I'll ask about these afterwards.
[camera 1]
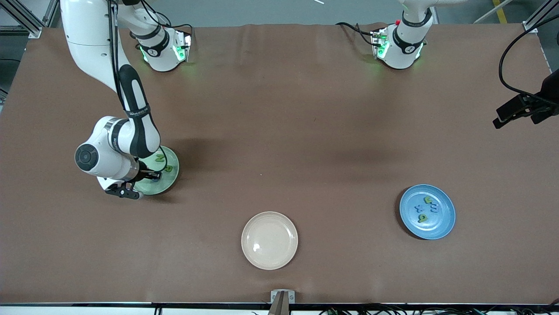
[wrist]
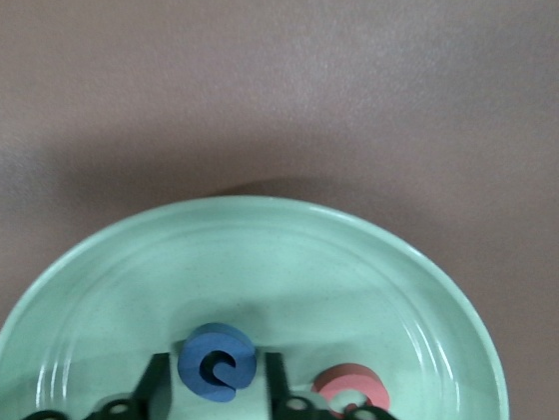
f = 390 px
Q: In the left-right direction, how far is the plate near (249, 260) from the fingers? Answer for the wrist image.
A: Right 14 millimetres
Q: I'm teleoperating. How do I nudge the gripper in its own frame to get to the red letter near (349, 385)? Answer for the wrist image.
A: Right 54 millimetres, down 2 millimetres, back 8 millimetres
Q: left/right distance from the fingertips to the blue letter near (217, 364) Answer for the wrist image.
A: Right 1 millimetre
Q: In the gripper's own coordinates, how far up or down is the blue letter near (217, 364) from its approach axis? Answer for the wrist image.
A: Up 10 millimetres
